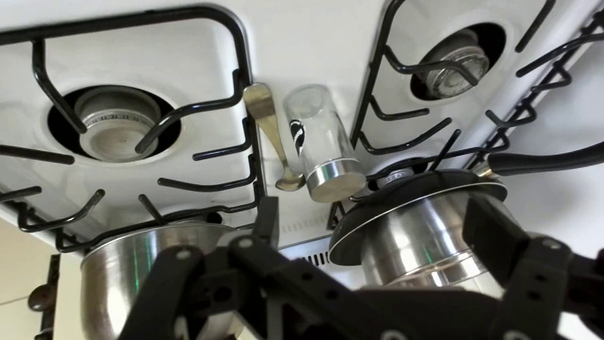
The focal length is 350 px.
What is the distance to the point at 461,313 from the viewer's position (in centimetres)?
8.7

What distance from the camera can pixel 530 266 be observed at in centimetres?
9.6

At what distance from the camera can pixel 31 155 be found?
0.278 metres

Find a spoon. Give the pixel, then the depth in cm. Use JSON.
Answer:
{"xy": [272, 127], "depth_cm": 31.7}

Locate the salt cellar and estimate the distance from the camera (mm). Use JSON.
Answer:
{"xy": [325, 141], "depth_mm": 276}

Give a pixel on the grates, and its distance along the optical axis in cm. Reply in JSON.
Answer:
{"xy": [207, 105], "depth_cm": 24.5}

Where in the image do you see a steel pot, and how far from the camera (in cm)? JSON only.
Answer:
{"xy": [401, 236], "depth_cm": 38.2}

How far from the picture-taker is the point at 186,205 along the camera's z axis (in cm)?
41.5

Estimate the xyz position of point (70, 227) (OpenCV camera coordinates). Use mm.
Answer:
(-268, 64, 397)

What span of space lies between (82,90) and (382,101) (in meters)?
0.265

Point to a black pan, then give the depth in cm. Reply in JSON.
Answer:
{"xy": [410, 191], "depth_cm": 40.6}

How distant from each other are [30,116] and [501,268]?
1.068 feet

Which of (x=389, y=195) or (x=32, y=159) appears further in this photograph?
(x=389, y=195)

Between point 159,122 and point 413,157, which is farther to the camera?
point 413,157

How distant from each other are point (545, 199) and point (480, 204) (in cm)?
49.5

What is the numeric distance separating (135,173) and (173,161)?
0.136 ft

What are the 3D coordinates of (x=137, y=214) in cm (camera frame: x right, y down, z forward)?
(-20.2, 5.1, 41.8)

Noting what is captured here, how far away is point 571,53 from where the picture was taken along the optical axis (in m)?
0.358

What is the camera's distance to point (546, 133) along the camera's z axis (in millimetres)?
512

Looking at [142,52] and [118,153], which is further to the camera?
[118,153]

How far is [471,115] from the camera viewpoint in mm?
432

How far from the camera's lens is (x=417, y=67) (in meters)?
0.282
